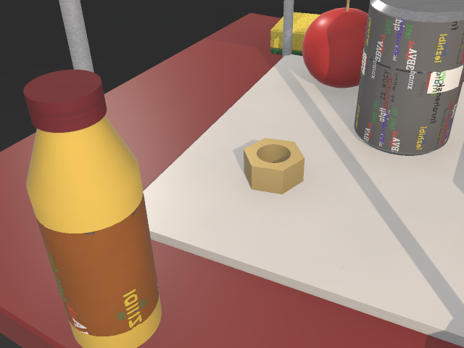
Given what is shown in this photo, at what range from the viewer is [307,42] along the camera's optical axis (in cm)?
46.8

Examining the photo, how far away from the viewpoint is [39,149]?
0.680 feet

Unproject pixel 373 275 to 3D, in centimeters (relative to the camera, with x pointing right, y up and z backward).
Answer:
(8.1, -5.8, -29.4)

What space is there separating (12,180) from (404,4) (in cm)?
31.2

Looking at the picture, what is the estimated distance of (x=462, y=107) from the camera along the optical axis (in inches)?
17.89

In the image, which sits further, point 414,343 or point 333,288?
point 333,288

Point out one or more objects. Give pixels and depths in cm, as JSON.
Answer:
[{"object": "bottle", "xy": [91, 212], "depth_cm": 21.2}]

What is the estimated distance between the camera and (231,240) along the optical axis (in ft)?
1.056

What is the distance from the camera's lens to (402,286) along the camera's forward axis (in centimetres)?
28.8

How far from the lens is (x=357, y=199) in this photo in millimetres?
352

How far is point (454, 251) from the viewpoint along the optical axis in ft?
1.013

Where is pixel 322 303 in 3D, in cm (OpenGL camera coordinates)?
(5.1, -7.3, -28.8)

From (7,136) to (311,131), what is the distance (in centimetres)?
207.6

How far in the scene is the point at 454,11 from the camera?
13.06 inches

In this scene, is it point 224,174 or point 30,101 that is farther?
point 224,174

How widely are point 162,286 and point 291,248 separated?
80 millimetres

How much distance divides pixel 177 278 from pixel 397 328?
4.97 inches

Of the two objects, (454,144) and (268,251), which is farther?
(454,144)
